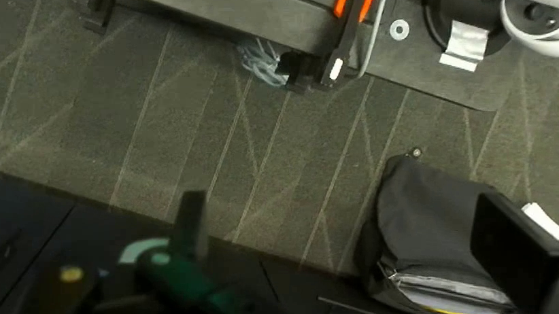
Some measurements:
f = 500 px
The point at (222, 308) and the point at (100, 45): distance? (Unit: cm) No need to be exact. Leave out the unit. -> 120
Estimate the camera's range to the point at (56, 155). (Unit: cm) No need to be exact. Leave out the unit. -> 119
Depth to the point at (18, 183), please. (Unit: cm) No need to be exact. Leave out the unit. -> 118
What depth does the camera see the point at (100, 45) at? (Unit: cm) No need to be exact. Leave out the unit. -> 117
Which would the camera see as farther away: the point at (16, 41) or the point at (222, 308)? -> point at (16, 41)
Could you work out the distance between the point at (91, 194) and the point at (364, 16)? (Unit: cm) No need to be exact. Leave out the unit. -> 96
Guess how far the point at (91, 194) is from the lens. (Unit: cm) No need to be exact. Leave out the unit. -> 122
Tell me how far into the scene the point at (364, 16) sits, measured from the camera. (Unit: cm) No need to be exact. Leave out the unit. -> 47
